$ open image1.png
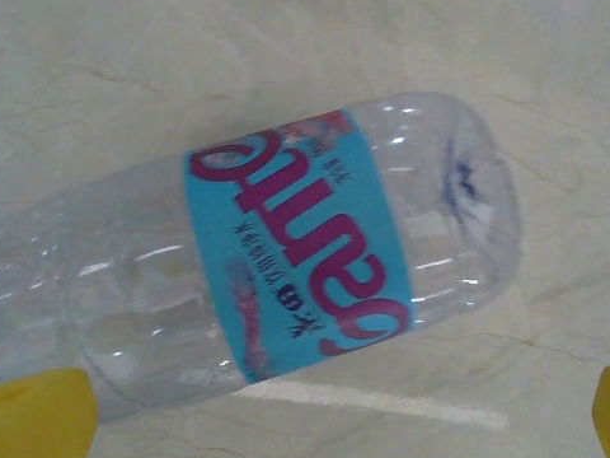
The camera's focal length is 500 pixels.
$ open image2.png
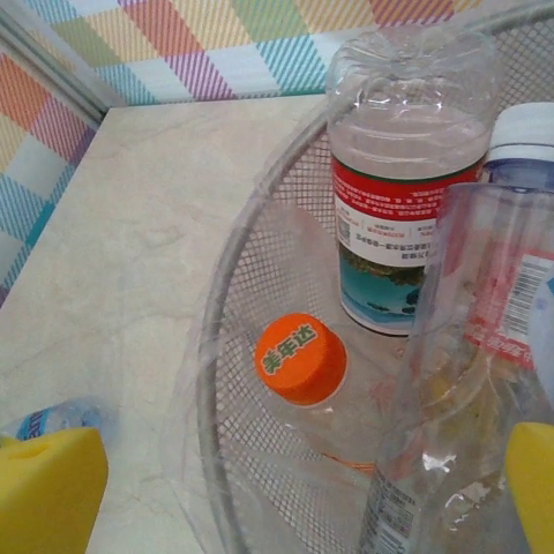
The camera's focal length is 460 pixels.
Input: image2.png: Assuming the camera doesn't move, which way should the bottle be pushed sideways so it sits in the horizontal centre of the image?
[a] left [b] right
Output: [a] left
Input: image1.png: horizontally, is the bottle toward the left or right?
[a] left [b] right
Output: [a] left
